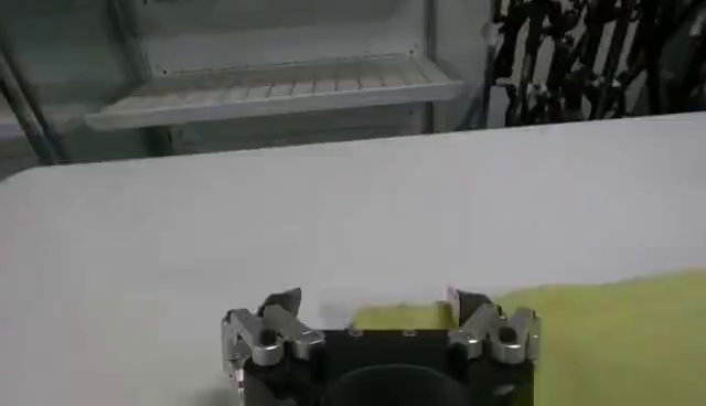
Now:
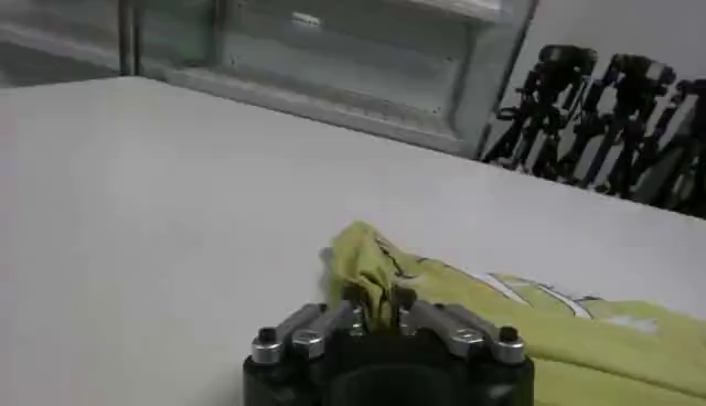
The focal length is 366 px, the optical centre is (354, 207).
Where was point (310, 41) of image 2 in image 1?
[241, 17]
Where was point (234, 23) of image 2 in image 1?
[147, 26]
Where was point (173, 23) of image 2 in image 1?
[72, 54]
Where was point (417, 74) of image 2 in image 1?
[376, 14]
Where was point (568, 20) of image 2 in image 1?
out of view
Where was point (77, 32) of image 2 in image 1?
out of view
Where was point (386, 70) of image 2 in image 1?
[340, 21]
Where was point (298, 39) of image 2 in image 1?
[226, 19]
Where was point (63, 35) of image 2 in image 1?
out of view
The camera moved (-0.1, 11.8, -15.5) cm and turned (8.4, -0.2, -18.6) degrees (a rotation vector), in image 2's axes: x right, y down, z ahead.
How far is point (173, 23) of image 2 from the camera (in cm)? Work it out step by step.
Match in image 1: (72, 54)
Lens distortion: small
Without the rotation = (72, 54) rotated by (-8.4, 0.2, 18.6) degrees = (143, 39)
Shift in x = 143 − 173 = -30 px
Pixels from centre = 143 − 354 = -211 px
Depth = (focal length × move right − pixels from centre × move ahead) ÷ shift = (366 × (-0.1) − (-211) × (-15.5)) ÷ (-30) = (-36.6 − 3270.5) ÷ (-30) = -3307.1 ÷ (-30) = 110.2 cm
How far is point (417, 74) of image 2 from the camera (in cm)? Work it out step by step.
Match in image 1: (376, 14)
Lens distortion: small
Without the rotation = (376, 14) rotated by (-8.4, 0.2, 18.6) degrees = (424, 93)
Shift in y = 93 − 74 = 19 px
Pixels from centre = 93 − 207 = -114 px
Depth = (focal length × move down − pixels from centre × move ahead) ÷ shift = (366 × 11.8 − (-114) × (-15.5)) ÷ 19 = (4318.8 − 1767) ÷ 19 = 2551.8 ÷ 19 = 134.3 cm
